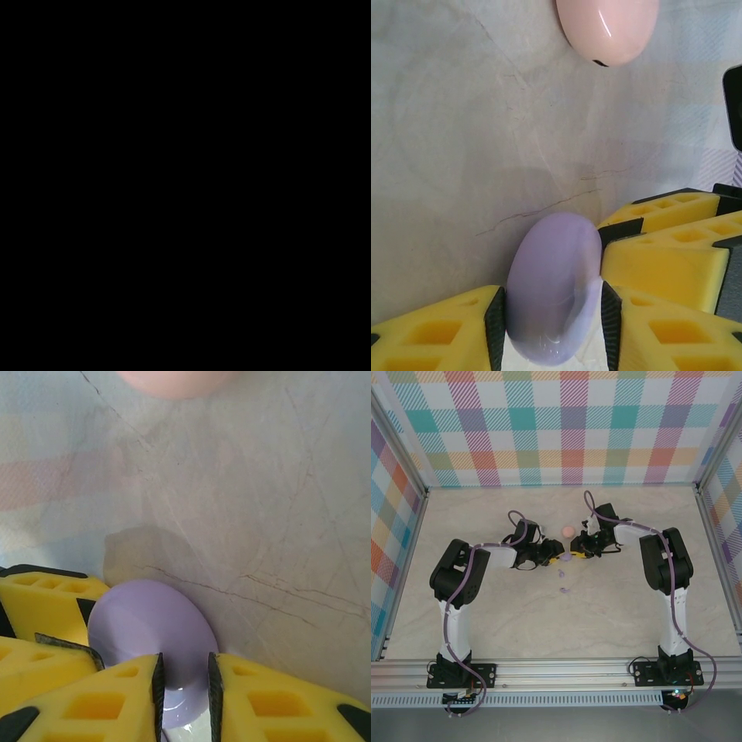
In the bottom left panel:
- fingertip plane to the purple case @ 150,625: 1.1 cm
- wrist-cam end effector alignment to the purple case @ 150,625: Left 1.0 cm / up 0.7 cm
